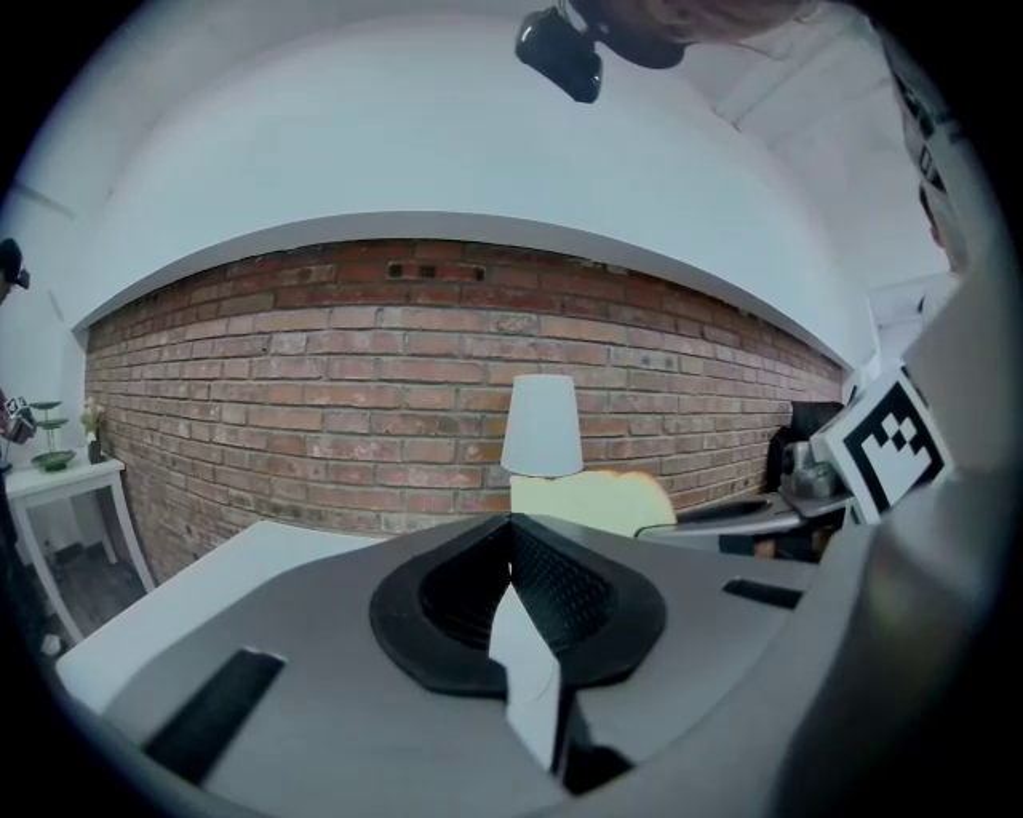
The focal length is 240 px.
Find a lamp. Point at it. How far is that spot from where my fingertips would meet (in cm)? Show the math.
Where the fingertips would meet: pixel (528, 516), depth ~ 11.0 cm
Lamp: pixel (541, 438), depth ~ 39.8 cm
Forward = object depth - fingertip depth = 39.8 - 11.0 = 28.8 cm
Right of the fingertips ~ 4.1 cm
Down from the fingertips ~ 0.2 cm
Straight-line distance = sqrt(forward**2 + right**2 + down**2) = sqrt(28.8**2 + 4.1**2 + 0.2**2) = 29.1 cm
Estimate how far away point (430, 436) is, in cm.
50.1
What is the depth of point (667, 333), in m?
0.60
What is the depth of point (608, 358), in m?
0.56
